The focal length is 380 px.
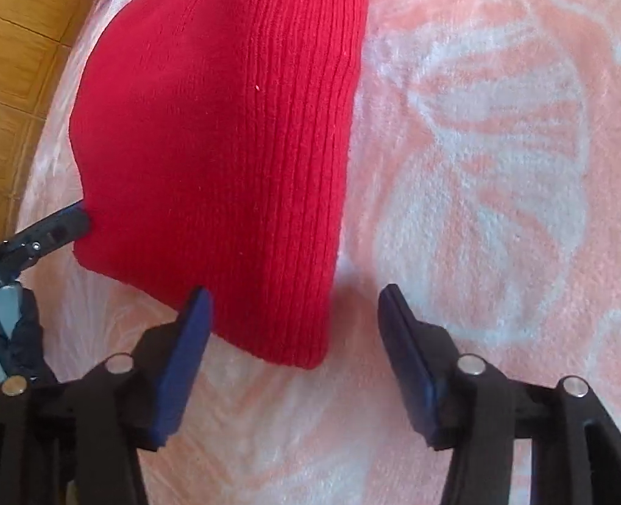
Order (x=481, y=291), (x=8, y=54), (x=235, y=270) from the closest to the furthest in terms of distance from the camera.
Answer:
(x=481, y=291) < (x=235, y=270) < (x=8, y=54)

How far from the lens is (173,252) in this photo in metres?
0.155

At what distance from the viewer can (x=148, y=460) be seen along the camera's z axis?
0.672 ft

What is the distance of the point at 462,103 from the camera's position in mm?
118

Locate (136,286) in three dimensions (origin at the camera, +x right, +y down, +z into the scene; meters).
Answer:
(-0.092, 0.020, 0.184)

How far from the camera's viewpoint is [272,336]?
0.126 m

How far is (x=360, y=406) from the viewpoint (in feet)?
0.428

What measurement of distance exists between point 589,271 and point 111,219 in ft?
0.734

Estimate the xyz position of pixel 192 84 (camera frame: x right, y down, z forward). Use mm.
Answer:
(-52, -73, 146)

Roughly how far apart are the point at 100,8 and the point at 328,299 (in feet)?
2.232

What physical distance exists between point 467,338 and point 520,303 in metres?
0.020

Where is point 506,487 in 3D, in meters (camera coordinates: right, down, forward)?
(0.035, 0.043, 0.050)

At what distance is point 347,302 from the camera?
0.139 metres

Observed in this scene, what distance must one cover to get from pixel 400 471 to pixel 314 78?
0.461 feet

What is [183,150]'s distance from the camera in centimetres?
14.9

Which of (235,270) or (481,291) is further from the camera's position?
(235,270)

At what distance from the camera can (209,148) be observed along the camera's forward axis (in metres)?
0.137

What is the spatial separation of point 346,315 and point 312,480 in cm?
7.4

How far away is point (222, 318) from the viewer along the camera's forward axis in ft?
0.461

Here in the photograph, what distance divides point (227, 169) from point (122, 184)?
89 mm

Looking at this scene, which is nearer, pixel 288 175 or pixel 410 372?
pixel 410 372

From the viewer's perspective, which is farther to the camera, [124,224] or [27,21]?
[27,21]

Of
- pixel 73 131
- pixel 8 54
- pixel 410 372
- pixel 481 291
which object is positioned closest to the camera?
pixel 410 372
